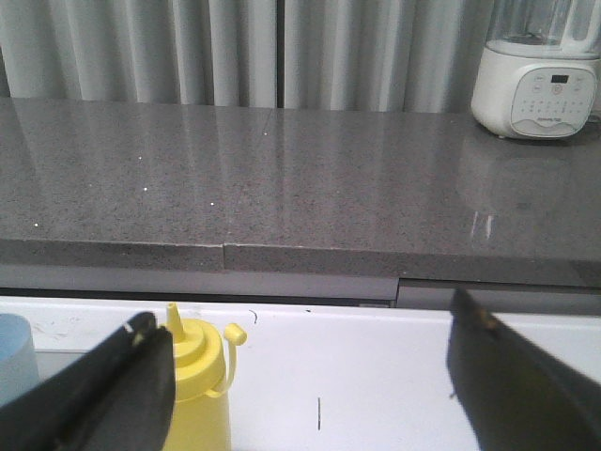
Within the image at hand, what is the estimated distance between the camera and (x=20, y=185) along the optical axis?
70.6 centimetres

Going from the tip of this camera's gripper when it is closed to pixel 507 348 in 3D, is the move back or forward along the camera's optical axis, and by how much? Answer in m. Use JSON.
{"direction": "back", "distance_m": 0.028}

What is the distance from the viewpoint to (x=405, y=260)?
581 millimetres

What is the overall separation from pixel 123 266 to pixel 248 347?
7.58 inches

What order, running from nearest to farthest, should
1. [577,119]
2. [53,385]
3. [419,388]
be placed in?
1. [53,385]
2. [419,388]
3. [577,119]

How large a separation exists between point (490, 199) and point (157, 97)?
0.843 metres

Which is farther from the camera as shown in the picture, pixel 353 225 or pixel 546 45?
pixel 546 45

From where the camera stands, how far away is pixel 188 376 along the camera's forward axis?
30.6 cm

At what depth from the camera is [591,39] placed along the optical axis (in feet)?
2.797

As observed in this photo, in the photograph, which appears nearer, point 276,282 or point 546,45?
point 276,282

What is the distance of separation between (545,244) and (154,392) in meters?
0.606

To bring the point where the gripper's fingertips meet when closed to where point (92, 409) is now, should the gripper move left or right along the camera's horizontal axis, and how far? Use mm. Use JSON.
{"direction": "left", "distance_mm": 37}

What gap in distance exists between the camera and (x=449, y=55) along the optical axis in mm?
1093

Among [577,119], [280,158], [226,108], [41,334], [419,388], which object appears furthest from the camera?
[226,108]

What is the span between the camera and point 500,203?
0.702m

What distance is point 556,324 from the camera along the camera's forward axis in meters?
0.604

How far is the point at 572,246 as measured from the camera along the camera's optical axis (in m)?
0.596

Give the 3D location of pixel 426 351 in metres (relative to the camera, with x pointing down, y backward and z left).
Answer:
(0.164, -0.555, -0.154)

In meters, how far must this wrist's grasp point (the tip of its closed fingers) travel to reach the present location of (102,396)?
0.051

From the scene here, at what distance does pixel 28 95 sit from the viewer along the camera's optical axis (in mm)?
1162

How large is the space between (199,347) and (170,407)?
0.210 metres

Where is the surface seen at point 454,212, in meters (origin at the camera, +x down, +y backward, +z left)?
(-0.003, -0.671, -0.226)

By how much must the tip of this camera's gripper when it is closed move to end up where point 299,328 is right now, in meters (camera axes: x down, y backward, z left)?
(0.112, -0.470, 0.001)

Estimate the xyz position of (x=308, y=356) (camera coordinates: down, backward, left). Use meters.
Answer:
(0.167, -0.545, -0.013)

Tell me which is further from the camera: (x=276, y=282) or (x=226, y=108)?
(x=226, y=108)

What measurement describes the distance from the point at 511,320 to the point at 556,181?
0.989 ft

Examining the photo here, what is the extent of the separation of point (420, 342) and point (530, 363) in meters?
0.515
